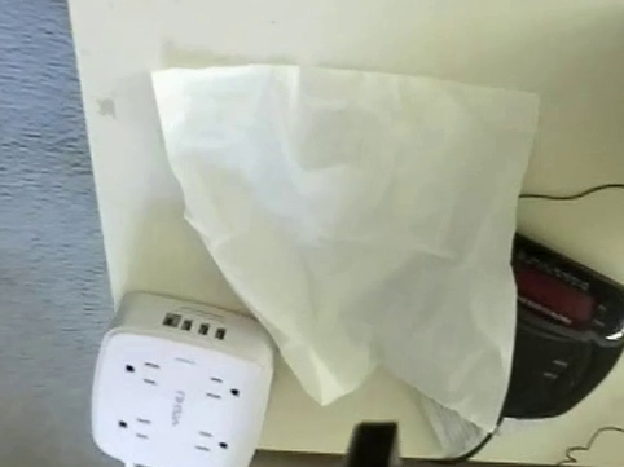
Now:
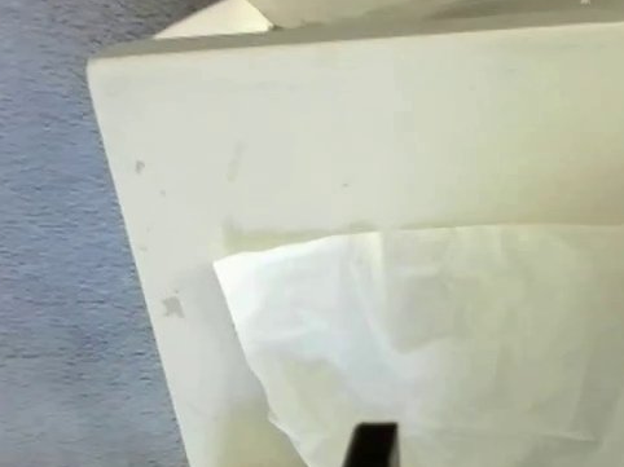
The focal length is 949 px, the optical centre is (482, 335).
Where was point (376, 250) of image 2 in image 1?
[293, 81]
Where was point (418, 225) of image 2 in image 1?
[333, 65]
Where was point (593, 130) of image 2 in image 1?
[485, 6]
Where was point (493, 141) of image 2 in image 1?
[404, 3]
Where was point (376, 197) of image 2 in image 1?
[300, 36]
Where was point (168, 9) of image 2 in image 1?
out of view
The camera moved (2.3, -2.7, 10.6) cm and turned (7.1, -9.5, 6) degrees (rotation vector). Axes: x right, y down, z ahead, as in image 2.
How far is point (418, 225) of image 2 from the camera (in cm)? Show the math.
Same point in image 1: (333, 65)
Lens distortion: small
With the camera's turn undone = (333, 65) rotated by (-7.1, 9.5, -6) degrees = (473, 199)
Parallax in x = 473 − 418 = 55 px
Pixels from centre = 473 − 482 = -9 px
Depth = (focal length × move right − pixels from centre × move ahead) / parallax = (949 × 2.3 − (-9) × 10.6) / 55 = (2182.7 − (-95.4)) / 55 = 2278.1 / 55 = 41.4 cm
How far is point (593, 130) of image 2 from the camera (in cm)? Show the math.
Same point in image 1: (485, 6)
Lens distortion: small
With the camera's turn undone = (485, 6) rotated by (-7.1, 9.5, -6) degrees = (613, 123)
Parallax in x = 613 − 593 = 20 px
Pixels from centre = 613 − 482 = 131 px
Depth = (focal length × move right − pixels from centre × move ahead) / parallax = (949 × 2.3 − 131 × 10.6) / 20 = (2182.7 − 1388.6) / 20 = 794.1 / 20 = 39.7 cm
